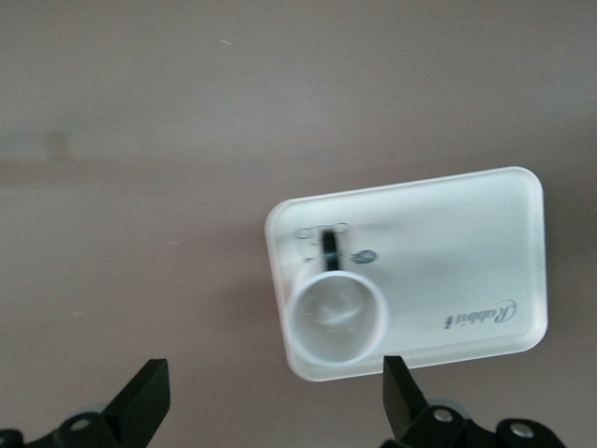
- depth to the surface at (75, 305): 42.6 centimeters
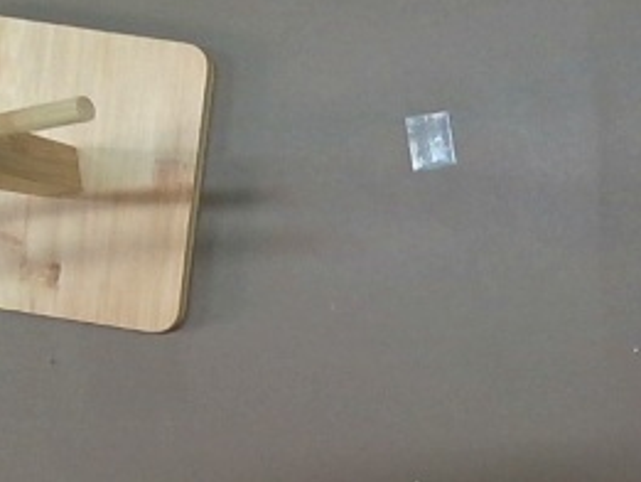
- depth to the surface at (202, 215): 56.2 centimeters
